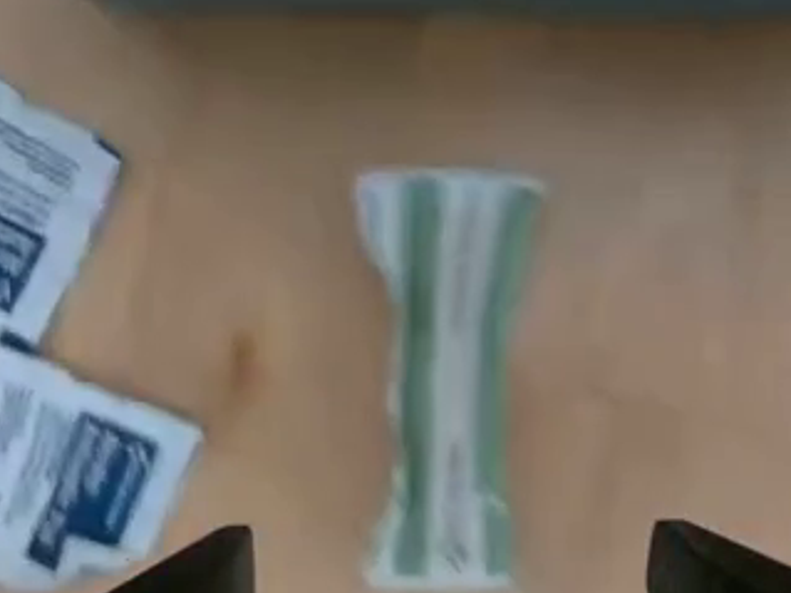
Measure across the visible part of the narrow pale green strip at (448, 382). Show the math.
True span ≈ 8.5 cm
Edges: (448, 169), (448, 591)
Span in pixels = 591 - 169 = 422 px
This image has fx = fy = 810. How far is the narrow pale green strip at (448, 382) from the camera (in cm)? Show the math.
Depth = focal length · true span / span in pixels = 810 · 8.5 / 422 = 16.3 cm
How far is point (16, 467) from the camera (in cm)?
17.1
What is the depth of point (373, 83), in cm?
15.4
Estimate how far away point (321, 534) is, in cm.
16.8
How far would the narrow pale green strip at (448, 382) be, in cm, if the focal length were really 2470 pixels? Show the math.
Depth = focal length · true span / span in pixels = 2470 · 8.5 / 422 = 49.8 cm
